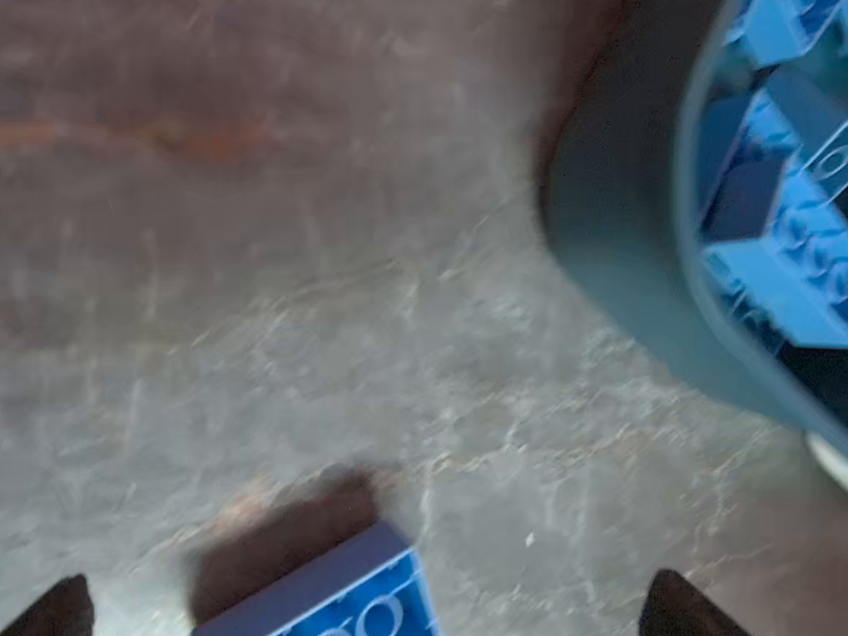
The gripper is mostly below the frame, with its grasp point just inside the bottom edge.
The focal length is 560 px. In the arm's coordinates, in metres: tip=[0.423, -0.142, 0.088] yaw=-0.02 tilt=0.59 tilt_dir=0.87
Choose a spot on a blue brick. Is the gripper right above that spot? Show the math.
Blue brick: at (337, 628)
Spot straight below the gripper: (258, 466)
Gap right in the picture ~ 0.018 m
Gap up in the picture ~ -0.039 m
Picture right, in the arm's axes = (cos(yaw), sin(yaw)) = (cos(-0.02), sin(-0.02)) = (1.000, -0.020)
Picture up, in the arm's axes = (-sin(yaw), cos(yaw)) = (0.020, 1.000)
Move = gap right * picture right + gap up * picture up = 0.018 * (1.000, -0.020) + (-0.039) * (0.020, 1.000) = (0.017, -0.039) m
New position = tip + move = (0.423, -0.142) + (0.017, -0.039) = (0.440, -0.181) m
Distance to move = sqrt(0.017**2 + (-0.039)**2) = 0.043 m
Lined up (within 0.02 m)? 0.043 >= 0.02, so no
